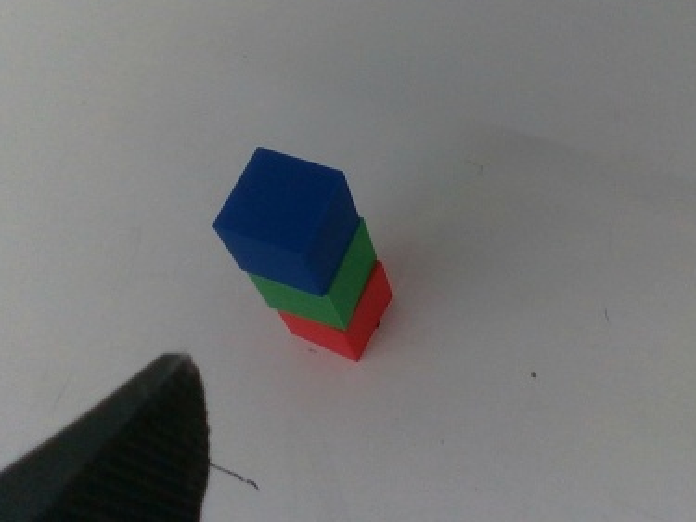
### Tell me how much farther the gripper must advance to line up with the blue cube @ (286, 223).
0.277 m.

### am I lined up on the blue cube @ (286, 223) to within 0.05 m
No.

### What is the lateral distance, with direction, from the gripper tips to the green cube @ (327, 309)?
0.056 m left.

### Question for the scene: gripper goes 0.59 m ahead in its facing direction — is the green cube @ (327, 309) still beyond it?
No.

